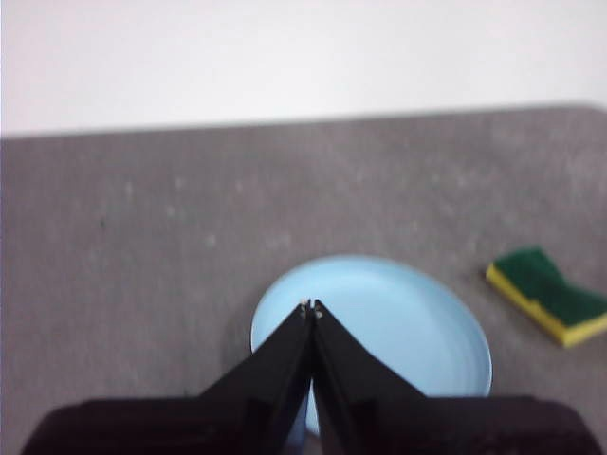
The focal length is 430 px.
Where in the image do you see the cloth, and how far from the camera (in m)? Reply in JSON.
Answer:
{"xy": [550, 296], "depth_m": 0.425}

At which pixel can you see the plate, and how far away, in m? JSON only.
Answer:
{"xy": [398, 333], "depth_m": 0.403}

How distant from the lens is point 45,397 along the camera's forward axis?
331 millimetres

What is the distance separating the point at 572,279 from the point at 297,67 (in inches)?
21.33

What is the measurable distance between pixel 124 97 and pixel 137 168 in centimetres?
15.5

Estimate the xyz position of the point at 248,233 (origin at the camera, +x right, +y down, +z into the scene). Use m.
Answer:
(-0.076, 0.007, 0.518)

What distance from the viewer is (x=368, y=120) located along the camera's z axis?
2.774 ft

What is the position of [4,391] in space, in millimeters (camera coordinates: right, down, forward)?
(-237, 126, 332)

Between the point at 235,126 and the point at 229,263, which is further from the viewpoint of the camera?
the point at 235,126

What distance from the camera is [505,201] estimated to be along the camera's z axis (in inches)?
24.83

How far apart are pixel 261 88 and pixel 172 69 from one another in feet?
0.496

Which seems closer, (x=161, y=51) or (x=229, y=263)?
(x=229, y=263)

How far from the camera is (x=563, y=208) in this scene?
0.628 meters

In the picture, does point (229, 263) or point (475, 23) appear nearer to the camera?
point (229, 263)

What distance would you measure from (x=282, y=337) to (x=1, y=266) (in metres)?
0.457

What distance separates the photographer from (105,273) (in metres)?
0.445

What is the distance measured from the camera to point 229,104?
0.762m

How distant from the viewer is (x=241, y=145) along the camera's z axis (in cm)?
71.4

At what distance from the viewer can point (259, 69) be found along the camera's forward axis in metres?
0.745
